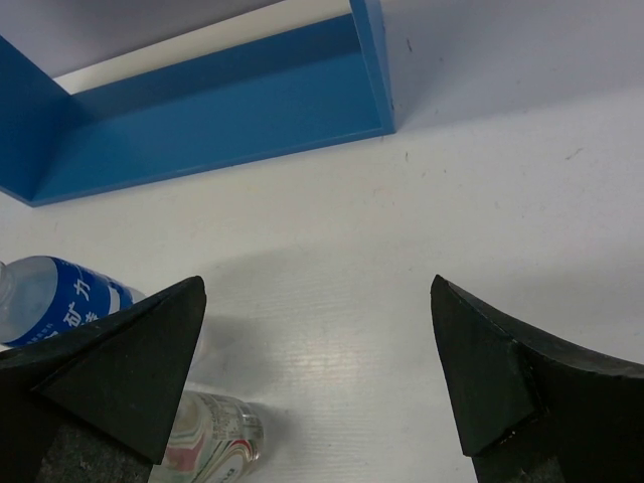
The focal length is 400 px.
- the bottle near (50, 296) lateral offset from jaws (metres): 0.169 to the left
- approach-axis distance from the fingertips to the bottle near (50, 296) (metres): 0.046
